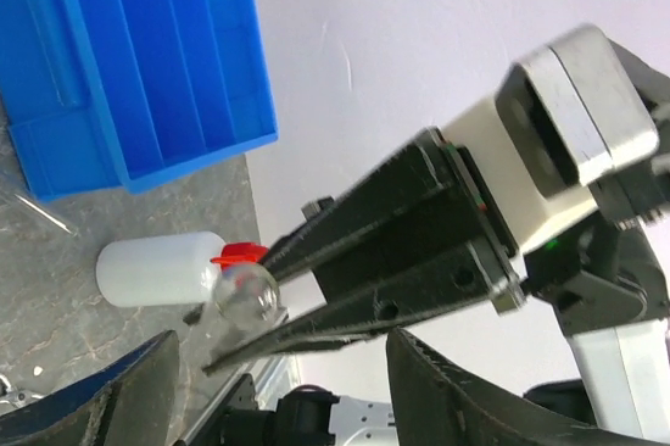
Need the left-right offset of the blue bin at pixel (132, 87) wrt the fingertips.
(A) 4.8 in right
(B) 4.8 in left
(B) 4.8 in left
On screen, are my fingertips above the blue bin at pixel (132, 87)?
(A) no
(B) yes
(A) no
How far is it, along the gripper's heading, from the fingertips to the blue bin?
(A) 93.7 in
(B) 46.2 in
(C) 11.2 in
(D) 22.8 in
(C) 11.2 in
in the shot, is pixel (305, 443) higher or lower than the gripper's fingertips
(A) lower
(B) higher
(A) lower
